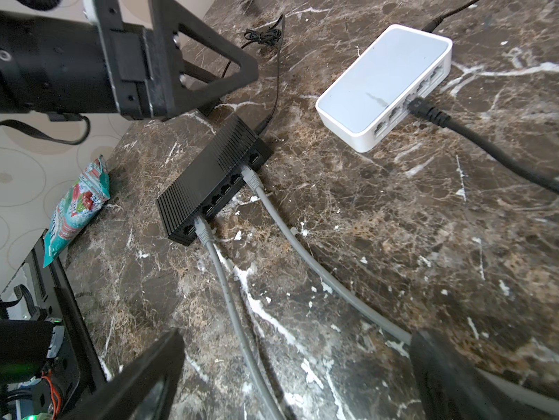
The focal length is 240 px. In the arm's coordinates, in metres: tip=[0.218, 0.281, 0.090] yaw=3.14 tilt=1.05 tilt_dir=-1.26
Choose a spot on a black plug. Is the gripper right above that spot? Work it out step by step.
Black plug: at (425, 109)
Going straight down, the gripper lands at: (352, 343)
Error right in the image ~ 0.080 m
Error up in the image ~ 0.145 m
Image right, in the arm's axes = (cos(yaw), sin(yaw)) = (cos(3.14), sin(3.14)) = (-1.000, 0.002)
Image up, in the arm's axes = (-sin(yaw), cos(yaw)) = (-0.002, -1.000)
Move = error right * image right + error up * image up = 0.080 * (-1.000, 0.002) + 0.145 * (-0.002, -1.000) = (-0.080, -0.145) m
New position = tip + move = (0.218, 0.281) + (-0.080, -0.145) = (0.138, 0.136) m
Distance to move = sqrt((-0.080)**2 + (-0.145)**2) = 0.166 m
Lined up (within 0.02 m)? 0.166 >= 0.02, so no
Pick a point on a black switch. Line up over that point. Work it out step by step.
Black switch: at (213, 182)
Going straight down, the gripper lands at: (352, 343)
Error right in the image ~ -0.123 m
Error up in the image ~ 0.142 m
Image right, in the arm's axes = (cos(yaw), sin(yaw)) = (cos(3.14), sin(3.14)) = (-1.000, 0.002)
Image up, in the arm's axes = (-sin(yaw), cos(yaw)) = (-0.002, -1.000)
Move = error right * image right + error up * image up = -0.123 * (-1.000, 0.002) + 0.142 * (-0.002, -1.000) = (0.123, -0.142) m
New position = tip + move = (0.218, 0.281) + (0.123, -0.142) = (0.341, 0.139) m
Distance to move = sqrt(0.123**2 + (-0.142)**2) = 0.188 m
Lined up to begin with (within 0.02 m)? 0.188 >= 0.02, so no
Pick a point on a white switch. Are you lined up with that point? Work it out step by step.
White switch: at (384, 83)
Going straight down, the gripper lands at: (352, 343)
Error right in the image ~ 0.058 m
Error up in the image ~ 0.179 m
Image right, in the arm's axes = (cos(yaw), sin(yaw)) = (cos(3.14), sin(3.14)) = (-1.000, 0.002)
Image up, in the arm's axes = (-sin(yaw), cos(yaw)) = (-0.002, -1.000)
Move = error right * image right + error up * image up = 0.058 * (-1.000, 0.002) + 0.179 * (-0.002, -1.000) = (-0.058, -0.179) m
New position = tip + move = (0.218, 0.281) + (-0.058, -0.179) = (0.160, 0.102) m
Distance to move = sqrt((-0.058)**2 + (-0.179)**2) = 0.188 m
Lined up (within 0.02 m)? 0.188 >= 0.02, so no
